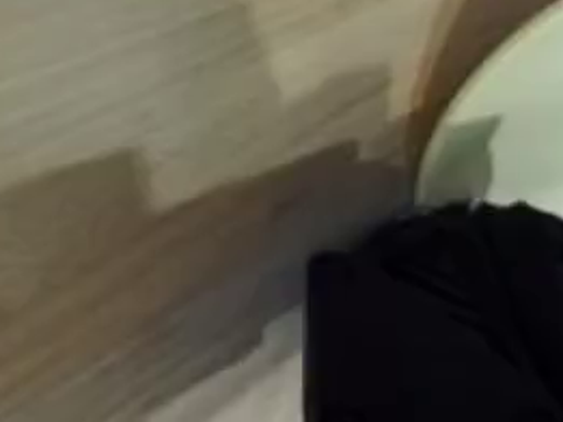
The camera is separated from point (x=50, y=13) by 0.11 m.
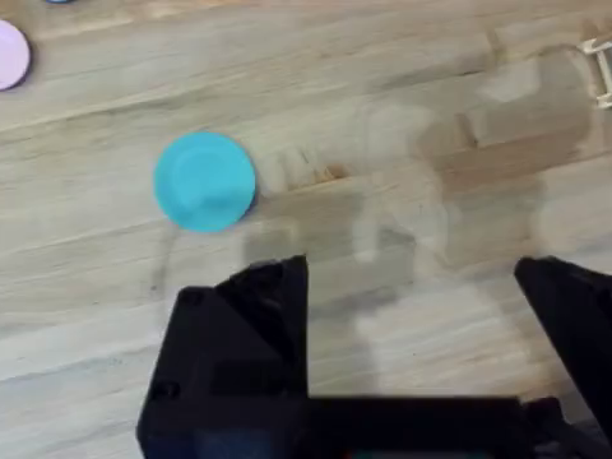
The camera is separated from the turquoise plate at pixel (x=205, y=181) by 0.54 m.
